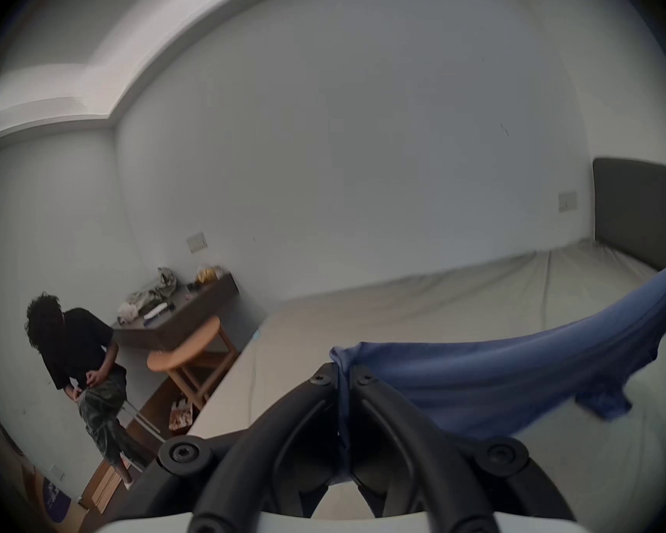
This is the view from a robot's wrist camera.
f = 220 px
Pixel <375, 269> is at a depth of 106.6 cm.
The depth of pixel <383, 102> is 77.0 cm.
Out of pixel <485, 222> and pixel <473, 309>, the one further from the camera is pixel <485, 222>.
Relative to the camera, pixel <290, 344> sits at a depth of 82.6 cm.
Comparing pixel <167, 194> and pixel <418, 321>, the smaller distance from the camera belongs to pixel <418, 321>.
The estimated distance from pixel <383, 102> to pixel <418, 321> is 91.3 cm.
